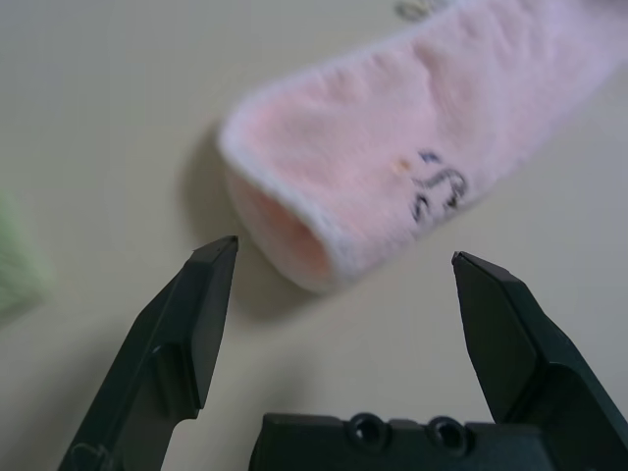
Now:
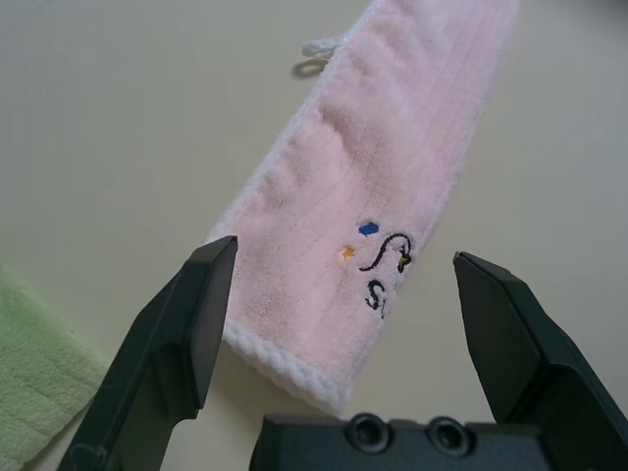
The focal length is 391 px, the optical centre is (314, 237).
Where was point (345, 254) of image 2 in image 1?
[400, 167]
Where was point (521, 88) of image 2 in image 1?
[610, 123]
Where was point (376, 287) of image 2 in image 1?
[422, 203]
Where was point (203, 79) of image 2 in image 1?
out of view
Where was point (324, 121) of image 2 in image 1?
[415, 56]
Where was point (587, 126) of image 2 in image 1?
out of view
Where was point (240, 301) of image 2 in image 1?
[274, 160]
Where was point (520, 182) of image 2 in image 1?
[588, 198]
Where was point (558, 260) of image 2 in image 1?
[611, 280]
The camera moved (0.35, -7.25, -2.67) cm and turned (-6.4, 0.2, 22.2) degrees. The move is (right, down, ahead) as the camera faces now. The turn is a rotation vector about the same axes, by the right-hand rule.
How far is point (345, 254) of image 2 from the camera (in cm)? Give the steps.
Same point in image 1: (400, 167)
Lens distortion: small
Corrected for the turn = (400, 167) rotated by (6.4, -0.2, -22.2) degrees = (359, 94)
Parallax in y = 94 − 254 = -160 px
Pixels from centre = 94 − 237 = -143 px
Depth = (focal length × move down − pixels from centre × move ahead) / parallax = (391 × (-7.25) − (-143) × (-2.67)) / (-160) = (-2834.75 − 381.81) / (-160) = -3216.56 / (-160) = 20.1 cm
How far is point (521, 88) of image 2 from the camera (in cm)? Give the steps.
Same point in image 1: (610, 123)
Lens distortion: small
Corrected for the turn = (610, 123) rotated by (6.4, -0.2, -22.2) degrees = (547, -36)
Parallax in y = -36 − 88 = -124 px
Pixels from centre = -36 − 237 = -273 px
Depth = (focal length × move down − pixels from centre × move ahead) / parallax = (391 × (-7.25) − (-273) × (-2.67)) / (-124) = (-2834.75 − 728.91) / (-124) = -3563.66 / (-124) = 28.7 cm
